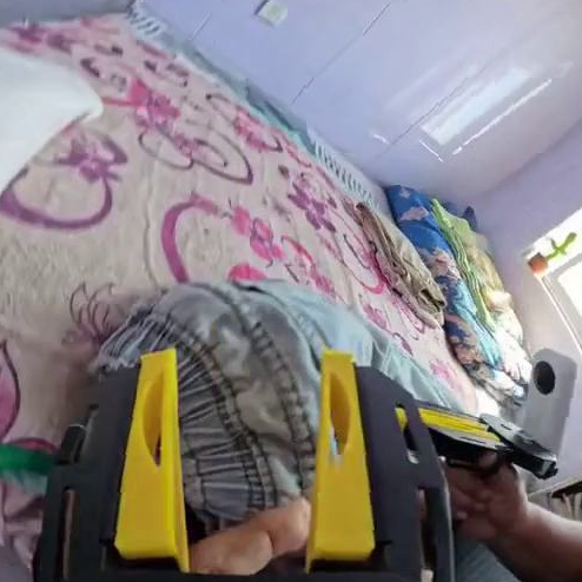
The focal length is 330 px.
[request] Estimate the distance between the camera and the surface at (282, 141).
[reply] 44.9 in.
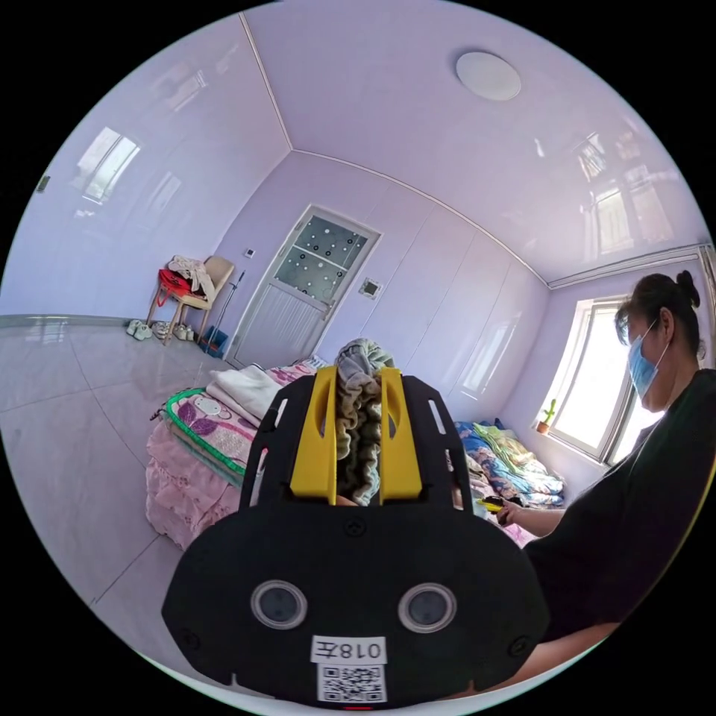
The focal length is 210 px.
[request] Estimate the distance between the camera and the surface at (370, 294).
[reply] 92.3 in.
